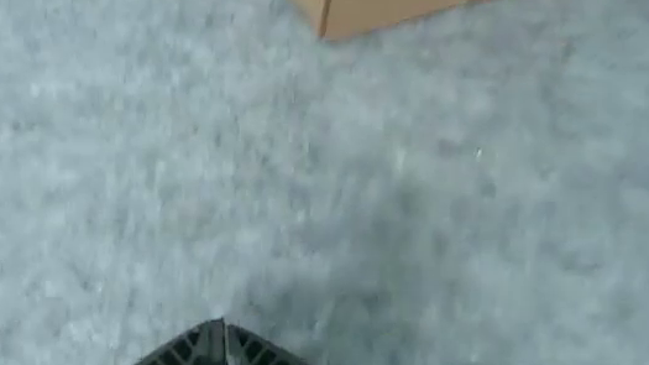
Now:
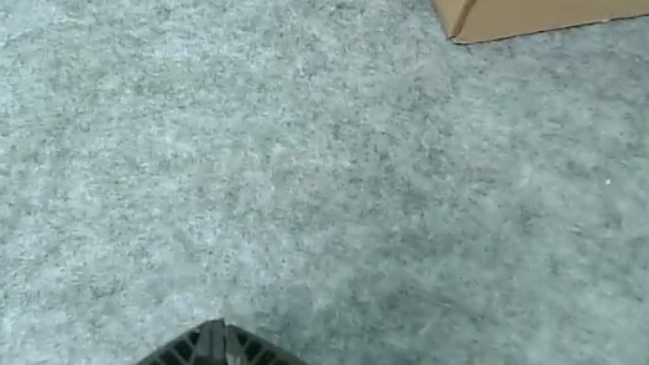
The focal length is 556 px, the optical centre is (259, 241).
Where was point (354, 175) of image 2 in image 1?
[239, 180]
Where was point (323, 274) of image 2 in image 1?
[219, 281]
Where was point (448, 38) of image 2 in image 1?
[317, 38]
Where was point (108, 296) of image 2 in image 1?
[1, 337]
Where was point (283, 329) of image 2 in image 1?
hidden
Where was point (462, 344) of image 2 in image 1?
[359, 328]
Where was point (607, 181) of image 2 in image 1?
[478, 153]
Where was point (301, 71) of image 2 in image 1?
[178, 86]
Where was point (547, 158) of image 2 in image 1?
[420, 141]
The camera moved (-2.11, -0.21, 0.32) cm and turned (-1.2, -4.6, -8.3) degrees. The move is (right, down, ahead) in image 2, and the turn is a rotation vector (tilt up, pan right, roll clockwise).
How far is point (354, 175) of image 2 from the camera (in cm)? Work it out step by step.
Match in image 1: (239, 180)
Lens distortion: small
Corrected for the turn = (239, 180) rotated by (1.2, 4.6, 8.3) degrees = (293, 169)
Shift in x = 293 - 354 = -61 px
Pixels from centre = 293 - 259 = 34 px
Depth = (focal length · move right - pixels from centre · move ahead) / shift = (556 · (-2.11) - 34 · 0.32) / (-61) = (-1173.16 - 10.88) / (-61) = -1184.04 / (-61) = 19.4 cm
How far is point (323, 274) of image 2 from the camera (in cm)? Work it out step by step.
Match in image 1: (219, 281)
Lens distortion: small
Corrected for the turn = (219, 281) rotated by (1.2, 4.6, 8.3) degrees = (259, 266)
Shift in x = 259 - 323 = -64 px
Pixels from centre = 259 - 259 = 0 px
Depth = (focal length · move right - pixels from centre · move ahead) / shift = (556 · (-2.11) - 0 · 0.32) / (-64) = (-1173.16 - 0) / (-64) = -1173.16 / (-64) = 18.3 cm
